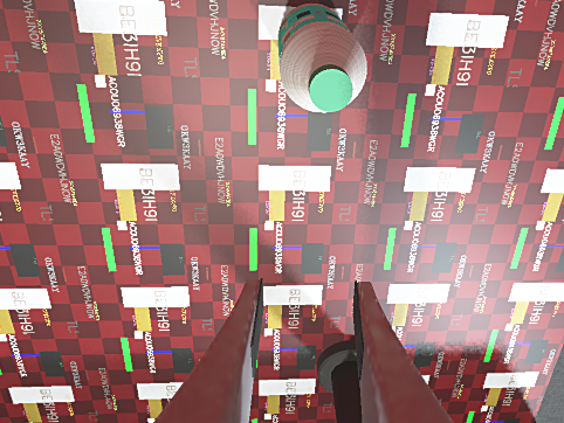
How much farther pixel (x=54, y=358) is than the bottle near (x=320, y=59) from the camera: 13.6 in.
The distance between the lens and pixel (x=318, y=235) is 23.8 in.
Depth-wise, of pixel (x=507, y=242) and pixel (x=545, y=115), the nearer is pixel (x=545, y=115).
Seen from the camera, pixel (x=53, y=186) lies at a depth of 22.2 in.
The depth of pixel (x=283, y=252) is 24.2 in.
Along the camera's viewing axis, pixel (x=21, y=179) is 22.0 in out.
